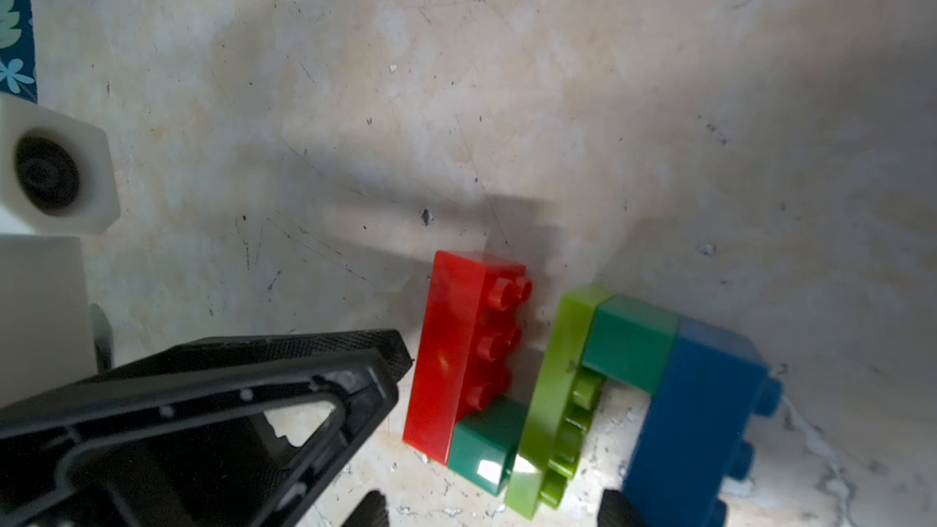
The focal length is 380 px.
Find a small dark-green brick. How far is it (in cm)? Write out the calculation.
Pixel: (484, 440)
Edge pixels: (474, 484), (497, 398)
Size in pixels = sqrt((497 - 474)^2 + (484 - 398)^2) = 89 px
Actual size ≈ 2.8 cm
Distance = focal length * actual size / size in pixels = 380 * 2.8 / 89 = 12.0 cm
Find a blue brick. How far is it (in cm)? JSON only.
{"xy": [684, 434], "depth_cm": 8.8}
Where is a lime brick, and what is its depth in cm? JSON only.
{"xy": [552, 391], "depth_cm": 10.4}
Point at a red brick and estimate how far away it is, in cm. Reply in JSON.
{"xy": [449, 346], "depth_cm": 12.0}
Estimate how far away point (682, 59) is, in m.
0.11
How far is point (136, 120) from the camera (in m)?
0.28
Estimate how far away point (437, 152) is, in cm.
15.4
